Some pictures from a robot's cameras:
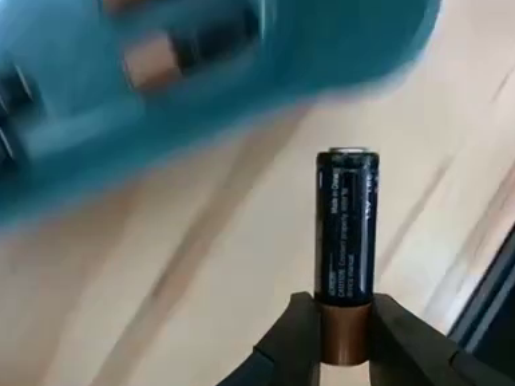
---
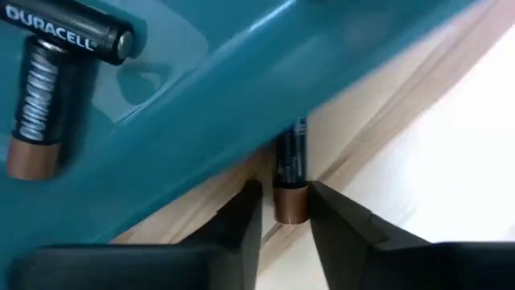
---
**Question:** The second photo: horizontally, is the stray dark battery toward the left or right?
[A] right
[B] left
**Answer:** B

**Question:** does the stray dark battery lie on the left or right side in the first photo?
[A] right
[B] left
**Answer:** A

